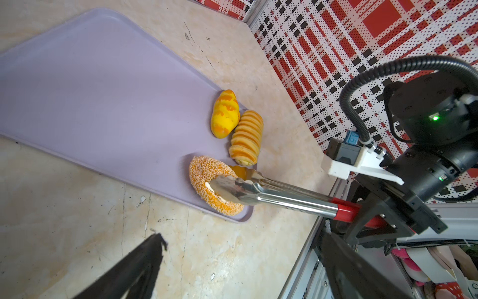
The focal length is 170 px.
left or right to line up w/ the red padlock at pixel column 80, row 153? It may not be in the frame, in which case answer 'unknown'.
unknown
Does the photo show a ridged loaf? Answer yes or no.
yes
